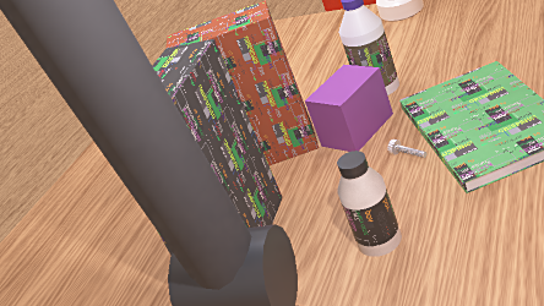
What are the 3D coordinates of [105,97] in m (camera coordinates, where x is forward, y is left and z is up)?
(0.438, 0.104, 0.035)

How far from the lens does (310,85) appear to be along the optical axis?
3.629ft

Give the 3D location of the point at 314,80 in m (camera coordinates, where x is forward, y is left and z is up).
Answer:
(1.116, -0.070, 0.119)

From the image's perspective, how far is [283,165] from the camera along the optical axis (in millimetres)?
942

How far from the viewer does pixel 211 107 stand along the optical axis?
738 millimetres

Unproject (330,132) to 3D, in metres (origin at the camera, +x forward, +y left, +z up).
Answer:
(0.916, -0.079, 0.027)

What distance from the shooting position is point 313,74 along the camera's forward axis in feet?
3.72

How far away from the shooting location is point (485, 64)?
38.32 inches

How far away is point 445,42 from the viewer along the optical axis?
1.07 m

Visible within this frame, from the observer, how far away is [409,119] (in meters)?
0.93

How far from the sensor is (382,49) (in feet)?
3.16

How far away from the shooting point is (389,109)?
943 millimetres
